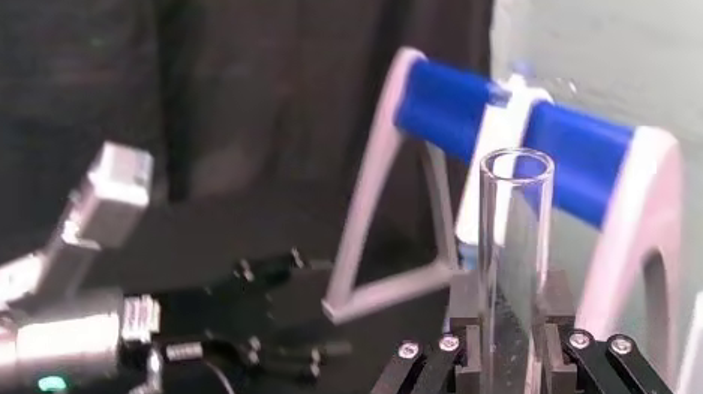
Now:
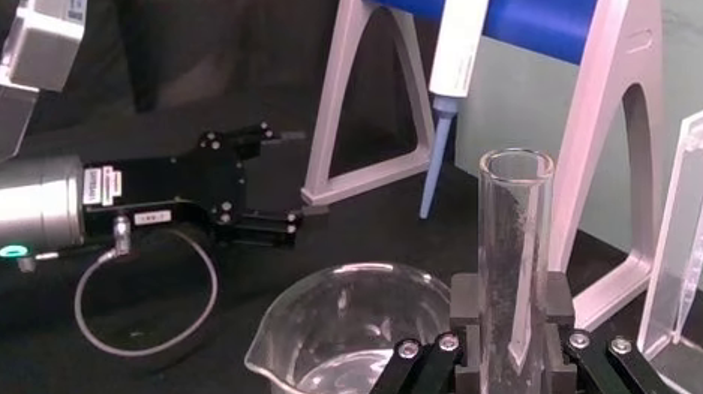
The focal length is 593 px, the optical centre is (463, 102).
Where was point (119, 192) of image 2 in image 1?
[155, 325]
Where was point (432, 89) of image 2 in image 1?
[459, 233]
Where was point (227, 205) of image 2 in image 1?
[255, 342]
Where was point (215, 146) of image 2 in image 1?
[248, 276]
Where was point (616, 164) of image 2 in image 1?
hidden
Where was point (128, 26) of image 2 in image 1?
[171, 121]
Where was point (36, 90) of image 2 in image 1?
[98, 248]
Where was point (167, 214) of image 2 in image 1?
[197, 348]
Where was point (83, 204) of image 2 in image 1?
[122, 338]
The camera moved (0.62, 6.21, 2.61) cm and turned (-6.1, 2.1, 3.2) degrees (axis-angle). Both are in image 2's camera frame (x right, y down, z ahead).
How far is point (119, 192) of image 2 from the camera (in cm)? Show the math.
Same point in image 1: (155, 325)
Lens distortion: small
Corrected for the turn = (155, 325) rotated by (6.1, -2.1, -3.2) degrees = (149, 276)
Shift in y = 276 - 192 = 84 px
Pixels from centre = 276 - 102 = 174 px
Depth = (focal length * move down - pixels from centre * move ahead) / shift = (593 * 6.21 - 174 * 2.61) / 84 = (3682.53 - 454.14) / 84 = 3228.39 / 84 = 38.4 cm
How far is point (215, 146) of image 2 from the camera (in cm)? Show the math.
Same point in image 1: (248, 276)
Lens distortion: small
Corrected for the turn = (248, 276) rotated by (6.1, -2.1, -3.2) degrees = (237, 223)
Shift in y = 223 - 146 = 77 px
Pixels from centre = 223 - 102 = 121 px
Depth = (focal length * move down - pixels from centre * move ahead) / shift = (593 * 6.21 - 121 * 2.61) / 77 = (3682.53 - 315.81) / 77 = 3366.72 / 77 = 43.7 cm
